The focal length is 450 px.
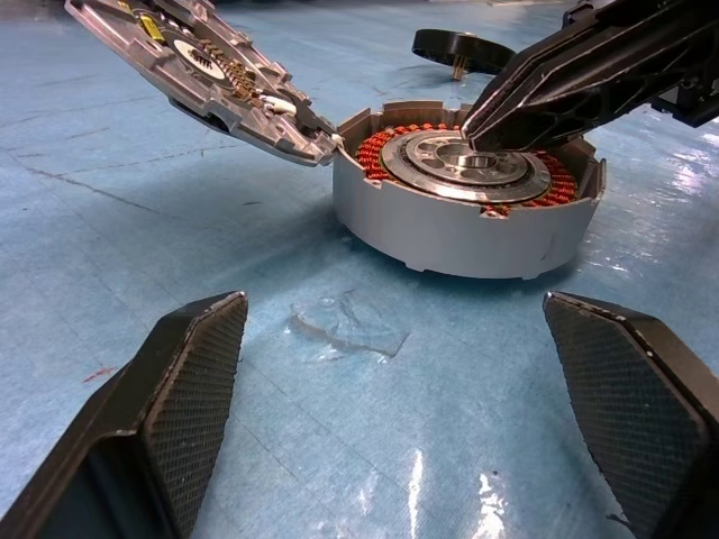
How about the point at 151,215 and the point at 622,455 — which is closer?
the point at 622,455

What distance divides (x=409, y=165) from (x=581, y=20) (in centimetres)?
6.6

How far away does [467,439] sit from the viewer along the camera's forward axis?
9.9 centimetres

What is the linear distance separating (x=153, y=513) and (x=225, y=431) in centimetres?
3.3

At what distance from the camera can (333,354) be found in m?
0.115

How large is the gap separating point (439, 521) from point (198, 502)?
4.5 centimetres

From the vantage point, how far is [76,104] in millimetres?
236

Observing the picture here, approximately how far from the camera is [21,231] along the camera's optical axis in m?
0.142

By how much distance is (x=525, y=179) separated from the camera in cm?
14.3

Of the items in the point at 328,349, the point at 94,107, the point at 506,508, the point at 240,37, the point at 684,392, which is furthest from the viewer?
the point at 94,107

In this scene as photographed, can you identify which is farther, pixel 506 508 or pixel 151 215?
pixel 151 215

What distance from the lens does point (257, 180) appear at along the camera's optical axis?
0.610 ft

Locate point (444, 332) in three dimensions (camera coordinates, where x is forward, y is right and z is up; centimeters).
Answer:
(12.5, 2.4, -1.6)

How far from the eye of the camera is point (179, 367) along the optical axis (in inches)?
2.65

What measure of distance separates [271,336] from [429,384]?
4.3 centimetres

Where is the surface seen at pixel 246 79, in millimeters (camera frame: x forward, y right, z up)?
(130, -34, 59)

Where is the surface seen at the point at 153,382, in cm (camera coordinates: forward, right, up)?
(6.4, -3.0, -1.6)

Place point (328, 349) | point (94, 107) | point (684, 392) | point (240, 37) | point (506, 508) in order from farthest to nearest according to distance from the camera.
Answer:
point (94, 107), point (240, 37), point (328, 349), point (506, 508), point (684, 392)

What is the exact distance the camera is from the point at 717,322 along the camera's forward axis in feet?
0.462

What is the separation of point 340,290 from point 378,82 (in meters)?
0.254

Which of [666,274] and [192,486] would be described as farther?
[666,274]

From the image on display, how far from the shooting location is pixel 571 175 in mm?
158
